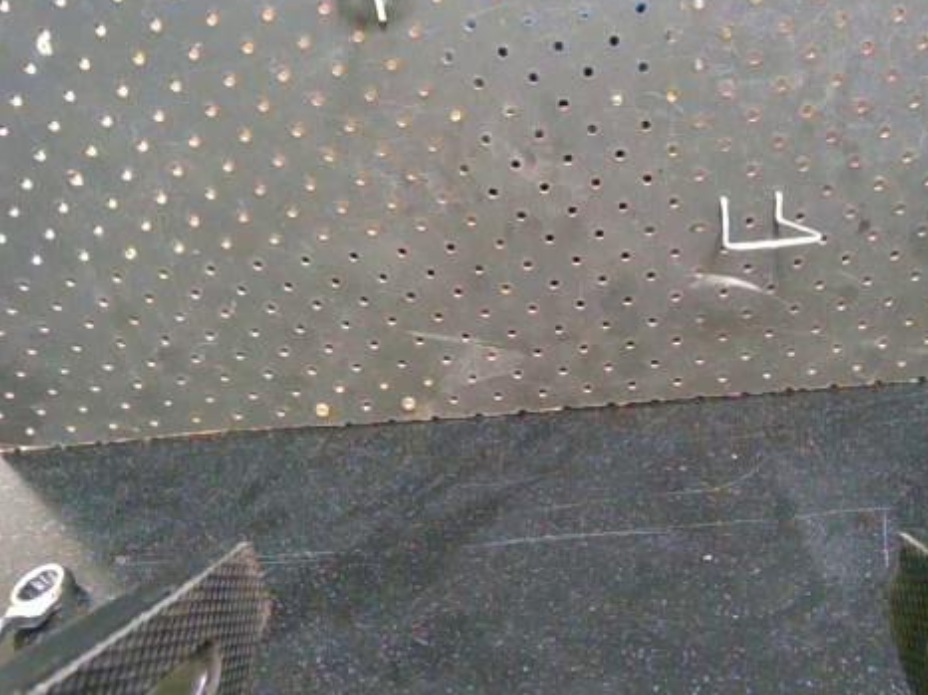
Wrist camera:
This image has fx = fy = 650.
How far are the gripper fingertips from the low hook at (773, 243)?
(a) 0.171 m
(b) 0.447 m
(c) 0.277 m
(c) 0.277 m
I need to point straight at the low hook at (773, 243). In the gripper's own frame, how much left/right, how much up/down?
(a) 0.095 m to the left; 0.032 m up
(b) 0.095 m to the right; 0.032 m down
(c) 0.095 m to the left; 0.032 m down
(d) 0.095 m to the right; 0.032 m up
(b) 0.095 m to the right; 0.032 m down
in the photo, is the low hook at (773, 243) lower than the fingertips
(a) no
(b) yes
(a) no
